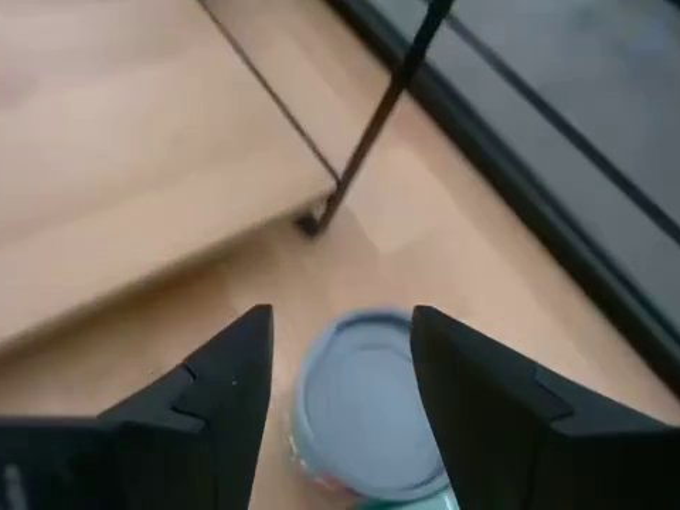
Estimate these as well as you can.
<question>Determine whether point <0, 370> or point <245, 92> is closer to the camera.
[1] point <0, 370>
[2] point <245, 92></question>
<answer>[1]</answer>
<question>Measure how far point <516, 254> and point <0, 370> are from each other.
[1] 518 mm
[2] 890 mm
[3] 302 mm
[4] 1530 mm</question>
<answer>[3]</answer>
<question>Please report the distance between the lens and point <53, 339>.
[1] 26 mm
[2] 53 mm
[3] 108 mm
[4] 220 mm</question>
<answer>[4]</answer>
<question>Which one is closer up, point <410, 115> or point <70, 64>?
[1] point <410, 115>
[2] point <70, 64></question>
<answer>[2]</answer>
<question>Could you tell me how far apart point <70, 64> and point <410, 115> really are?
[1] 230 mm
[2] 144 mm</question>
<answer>[1]</answer>
